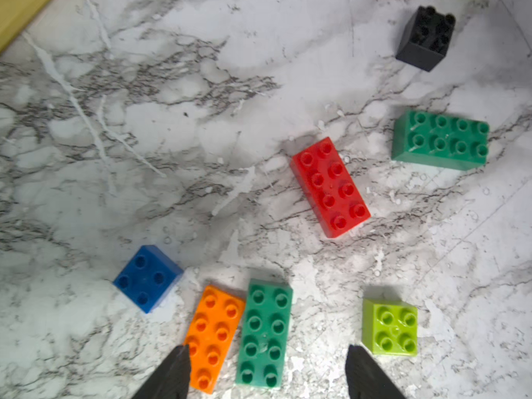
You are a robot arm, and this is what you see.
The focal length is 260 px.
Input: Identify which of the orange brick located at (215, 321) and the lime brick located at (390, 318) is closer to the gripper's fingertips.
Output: The orange brick.
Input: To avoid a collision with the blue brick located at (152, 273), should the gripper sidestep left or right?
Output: Right.
